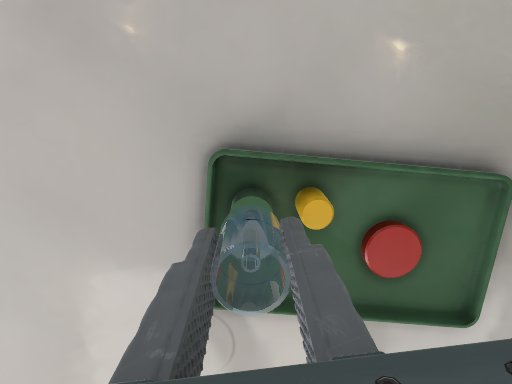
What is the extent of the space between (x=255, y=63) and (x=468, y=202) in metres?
0.198

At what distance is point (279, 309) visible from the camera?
287 mm

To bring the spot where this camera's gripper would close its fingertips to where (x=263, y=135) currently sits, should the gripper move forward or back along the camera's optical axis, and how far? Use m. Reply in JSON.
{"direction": "forward", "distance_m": 0.064}

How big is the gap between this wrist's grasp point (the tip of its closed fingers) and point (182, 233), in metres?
0.100

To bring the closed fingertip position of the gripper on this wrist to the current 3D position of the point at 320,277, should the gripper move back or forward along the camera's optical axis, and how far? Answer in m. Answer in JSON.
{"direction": "back", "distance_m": 0.078}

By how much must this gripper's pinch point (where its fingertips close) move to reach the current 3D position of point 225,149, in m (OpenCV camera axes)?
(-0.019, -0.060, 0.053)

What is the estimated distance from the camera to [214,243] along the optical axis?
0.188 meters

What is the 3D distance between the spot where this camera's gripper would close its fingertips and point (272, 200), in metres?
0.076

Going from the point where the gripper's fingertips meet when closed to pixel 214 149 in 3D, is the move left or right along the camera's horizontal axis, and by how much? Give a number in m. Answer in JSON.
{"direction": "left", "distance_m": 0.029}

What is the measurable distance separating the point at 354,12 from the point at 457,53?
0.082m

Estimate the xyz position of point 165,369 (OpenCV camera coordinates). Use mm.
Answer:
(-24, 47, 93)

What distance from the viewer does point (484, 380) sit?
0.063 m

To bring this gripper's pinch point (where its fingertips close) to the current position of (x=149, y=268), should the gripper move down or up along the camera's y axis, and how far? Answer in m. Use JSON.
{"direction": "down", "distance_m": 0.035}

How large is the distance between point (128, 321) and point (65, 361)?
0.237 ft

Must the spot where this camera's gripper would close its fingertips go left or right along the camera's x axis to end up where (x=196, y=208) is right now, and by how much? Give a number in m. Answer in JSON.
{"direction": "left", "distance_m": 0.045}

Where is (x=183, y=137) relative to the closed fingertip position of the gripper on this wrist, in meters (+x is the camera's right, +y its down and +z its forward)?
(-0.053, -0.071, 0.063)

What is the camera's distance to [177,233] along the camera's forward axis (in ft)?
0.946

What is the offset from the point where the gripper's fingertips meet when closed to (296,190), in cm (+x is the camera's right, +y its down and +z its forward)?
(3.5, -3.0, 6.9)

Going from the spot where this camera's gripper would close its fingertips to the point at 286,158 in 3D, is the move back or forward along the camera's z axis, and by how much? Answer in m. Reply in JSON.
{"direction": "forward", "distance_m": 0.050}

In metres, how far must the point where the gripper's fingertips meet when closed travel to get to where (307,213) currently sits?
0.057
